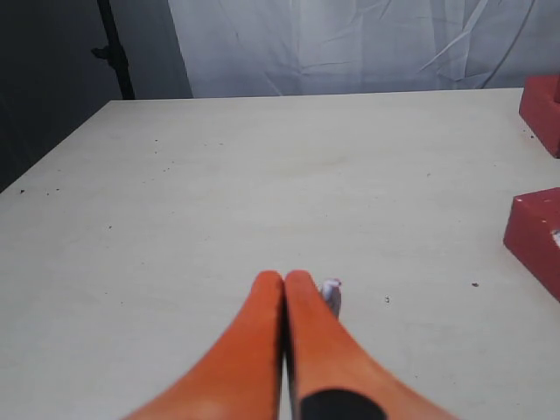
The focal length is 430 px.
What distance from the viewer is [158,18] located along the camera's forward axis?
70.6 centimetres

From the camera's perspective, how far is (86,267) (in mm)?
385

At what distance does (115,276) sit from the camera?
1.221 feet

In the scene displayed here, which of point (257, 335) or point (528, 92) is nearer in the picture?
point (257, 335)

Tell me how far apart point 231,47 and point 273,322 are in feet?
2.230

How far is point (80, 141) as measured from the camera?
0.598m

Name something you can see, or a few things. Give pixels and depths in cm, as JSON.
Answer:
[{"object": "thin black pole", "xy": [115, 48], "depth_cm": 71.3}]

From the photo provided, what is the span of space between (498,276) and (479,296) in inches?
1.12

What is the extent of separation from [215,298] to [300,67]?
47.5cm

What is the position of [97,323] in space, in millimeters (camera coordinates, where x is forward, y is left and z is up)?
(332, 138, -102)

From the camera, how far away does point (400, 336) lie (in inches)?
11.75

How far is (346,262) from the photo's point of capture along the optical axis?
0.360m

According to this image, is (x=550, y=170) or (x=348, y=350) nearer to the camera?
(x=348, y=350)

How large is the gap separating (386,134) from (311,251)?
231 millimetres

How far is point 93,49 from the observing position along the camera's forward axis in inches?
28.91

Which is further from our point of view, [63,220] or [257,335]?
[63,220]

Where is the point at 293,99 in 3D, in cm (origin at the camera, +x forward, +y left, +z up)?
(65.6, -2.4, 13.9)

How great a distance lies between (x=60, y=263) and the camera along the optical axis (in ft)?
1.287
